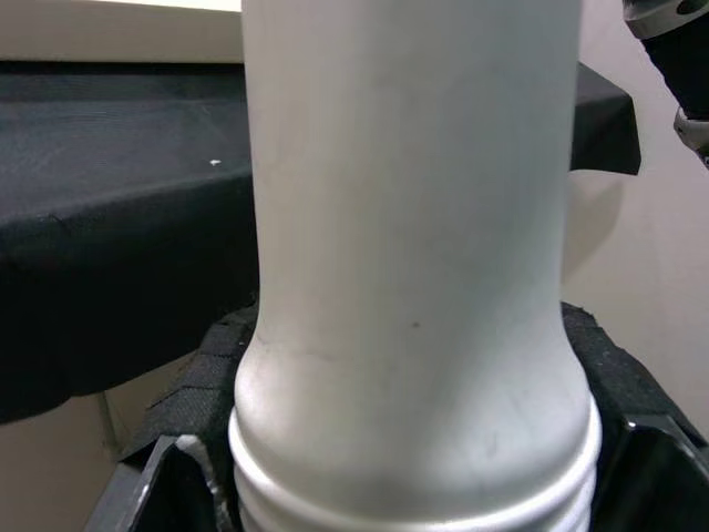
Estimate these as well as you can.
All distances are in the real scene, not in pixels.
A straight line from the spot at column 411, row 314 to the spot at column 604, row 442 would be 1.4 inches long.
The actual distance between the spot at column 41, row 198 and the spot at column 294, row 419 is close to 6.8 inches.
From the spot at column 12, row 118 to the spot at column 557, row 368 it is 9.8 inches.
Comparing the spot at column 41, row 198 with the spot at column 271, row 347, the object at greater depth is the spot at column 41, row 198.
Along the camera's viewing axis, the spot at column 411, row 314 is 2.2 inches out.
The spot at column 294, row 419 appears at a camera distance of 2.3 inches.
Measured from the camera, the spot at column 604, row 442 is 2.5 inches away.
